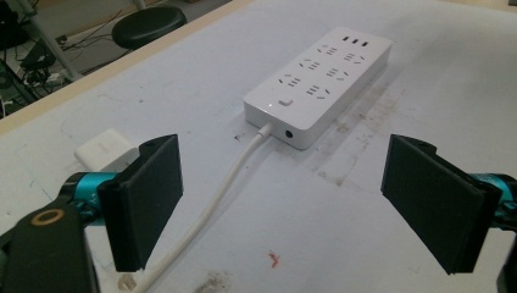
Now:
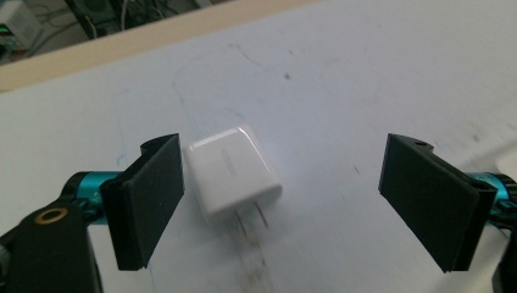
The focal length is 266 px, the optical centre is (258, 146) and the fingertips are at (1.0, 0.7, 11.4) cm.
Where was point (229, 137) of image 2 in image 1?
[102, 136]
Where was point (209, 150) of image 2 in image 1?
[90, 148]
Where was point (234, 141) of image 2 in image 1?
[106, 137]
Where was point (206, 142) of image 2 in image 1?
[87, 143]
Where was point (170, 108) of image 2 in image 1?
[63, 144]
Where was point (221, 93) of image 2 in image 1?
[98, 123]
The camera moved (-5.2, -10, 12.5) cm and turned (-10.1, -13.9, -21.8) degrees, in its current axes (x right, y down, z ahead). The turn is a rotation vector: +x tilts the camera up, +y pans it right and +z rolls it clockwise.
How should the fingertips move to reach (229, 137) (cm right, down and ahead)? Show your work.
Match in image 1: (102, 136)
Lens distortion: small
Without the rotation = (102, 136) rotated by (10.1, 13.9, 21.8) degrees = (196, 50)
Parallax in y = 50 - 137 = -87 px
Pixels from centre = 50 - 146 = -96 px
Depth = (focal length × move down - pixels from centre × move ahead) / parallax = (266 × (-10) - (-96) × 12.5) / (-87) = (-2660 - (-1200)) / (-87) = -1460 / (-87) = 16.8 cm
Right of the camera = (x - centre x) × depth / focal length = (229 - 258) × 16.8 / 266 = -1.8 cm
Down from the camera = (y - centre y) × depth / focal length = (137 - 146) × 16.8 / 266 = -0.6 cm
From the fingertips = (right, down, depth) - fingertips = (-1.8, -0.6, 16.8) - (1.0, 0.7, 11.4) = (-2.8, -1.3, 5.4) cm
Between the fingers? no
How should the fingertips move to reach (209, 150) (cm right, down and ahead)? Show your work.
Match in image 1: (90, 148)
Lens distortion: small
Without the rotation = (90, 148) rotated by (10.1, 13.9, 21.8) degrees = (183, 57)
Parallax in y = 57 - 150 = -93 px
Pixels from centre = 57 - 146 = -89 px
Depth = (focal length × move down - pixels from centre × move ahead) / parallax = (266 × (-10) - (-89) × 12.5) / (-93) = (-2660 - (-1112.5)) / (-93) = -1547.5 / (-93) = 16.6 cm
Right of the camera = (x - centre x) × depth / focal length = (209 - 258) × 16.6 / 266 = -3.1 cm
Down from the camera = (y - centre y) × depth / focal length = (150 - 146) × 16.6 / 266 = 0.2 cm
From the fingertips = (right, down, depth) - fingertips = (-3.1, 0.2, 16.6) - (1.0, 0.7, 11.4) = (-4.1, -0.5, 5.2) cm
Between the fingers? no
